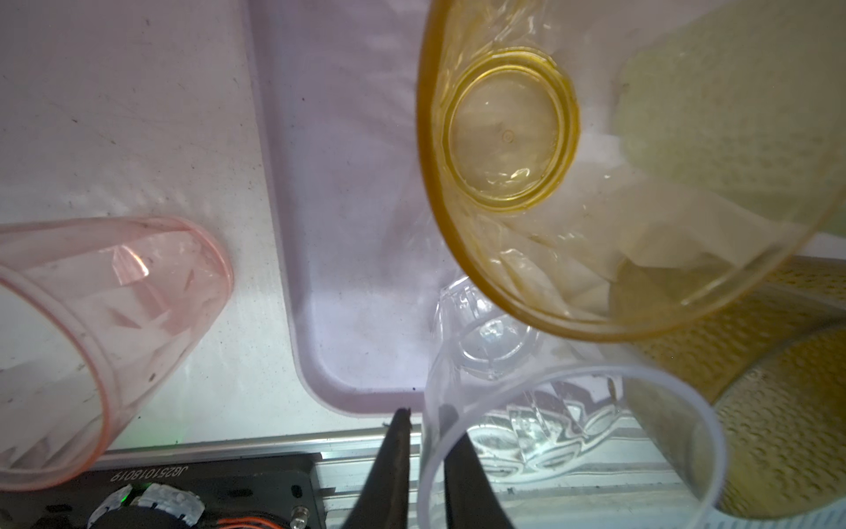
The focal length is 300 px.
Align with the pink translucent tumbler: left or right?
Left
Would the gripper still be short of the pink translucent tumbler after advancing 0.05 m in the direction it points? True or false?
False
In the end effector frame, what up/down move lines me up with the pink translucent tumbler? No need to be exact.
0.05 m up
